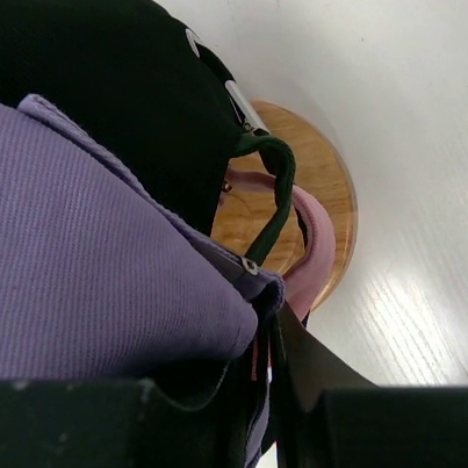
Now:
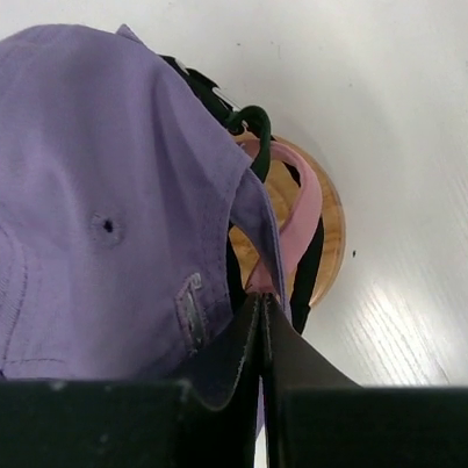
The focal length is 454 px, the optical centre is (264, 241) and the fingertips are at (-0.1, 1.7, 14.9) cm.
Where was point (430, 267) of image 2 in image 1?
[453, 254]
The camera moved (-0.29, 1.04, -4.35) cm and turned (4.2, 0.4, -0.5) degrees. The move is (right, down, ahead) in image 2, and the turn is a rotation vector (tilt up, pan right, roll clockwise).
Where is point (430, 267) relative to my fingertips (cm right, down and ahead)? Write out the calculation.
Same point in image 1: (453, 254)
Lens distortion: small
With the camera's turn undone = (453, 254) rotated by (-4.2, -0.4, 0.5) degrees = (450, 289)
Shift in y = 289 - 267 = 22 px
Pixels from centre = 289 - 241 = 48 px
Depth = (focal length * move down - pixels from centre * move ahead) / shift = (454 * 1.04 - 48 * (-4.35)) / 22 = (472.16 - (-208.8)) / 22 = 680.96 / 22 = 31.0 cm
Right of the camera = (x - centre x) * depth / focal length = (430 - 264) * 31.0 / 454 = 11.3 cm
Down from the camera = (y - centre y) * depth / focal length = (267 - 241) * 31.0 / 454 = 1.8 cm
From the fingertips = (right, down, depth) - fingertips = (11.3, 1.8, 31.0) - (-0.1, 1.7, 14.9) = (11.4, 0.1, 16.1) cm
Would the fingertips close on that exact spot? no
